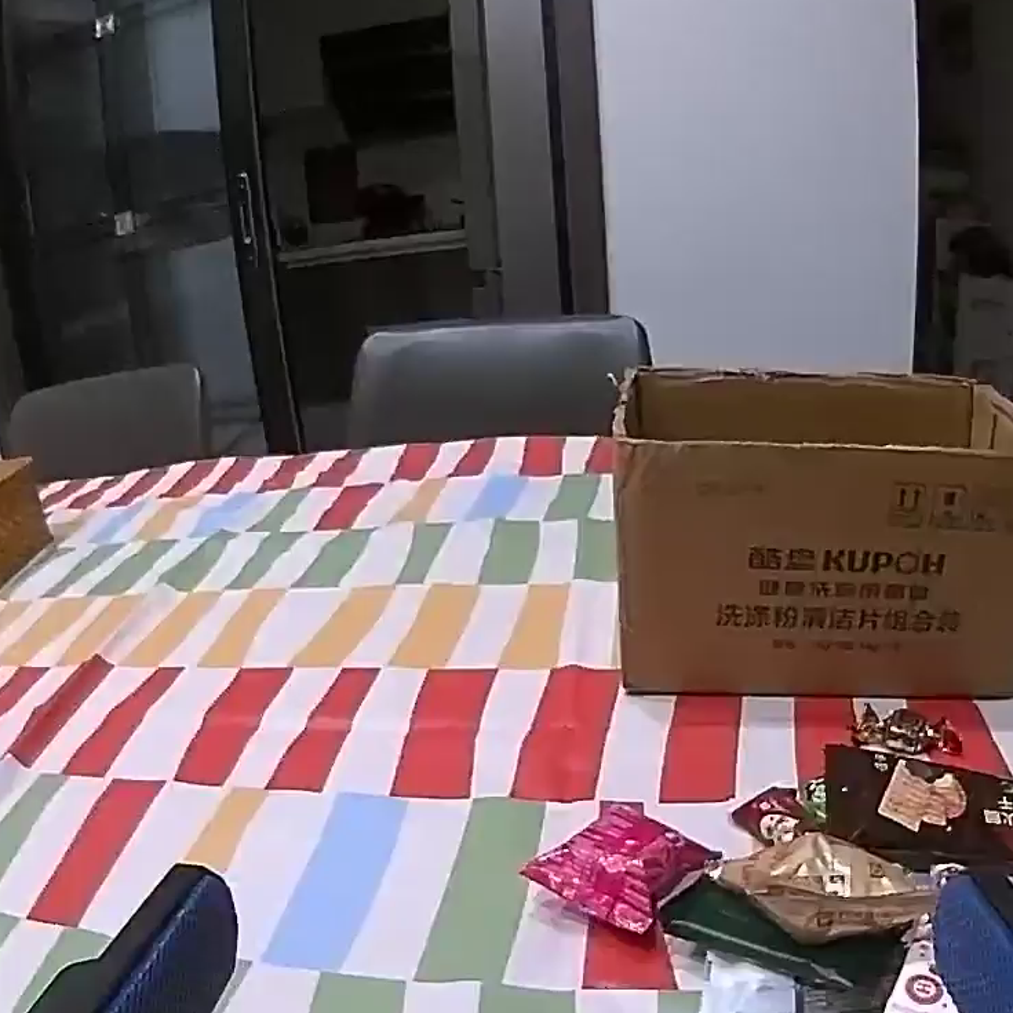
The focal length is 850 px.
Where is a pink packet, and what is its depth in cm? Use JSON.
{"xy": [616, 867], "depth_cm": 33.1}
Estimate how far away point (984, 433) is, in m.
0.485
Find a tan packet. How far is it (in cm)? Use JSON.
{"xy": [823, 881], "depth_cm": 27.7}
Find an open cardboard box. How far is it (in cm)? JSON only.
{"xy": [837, 536], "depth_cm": 40.8}
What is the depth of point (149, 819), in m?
0.401
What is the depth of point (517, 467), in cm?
81.3
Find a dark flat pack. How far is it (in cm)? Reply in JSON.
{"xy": [947, 805], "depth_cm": 34.9}
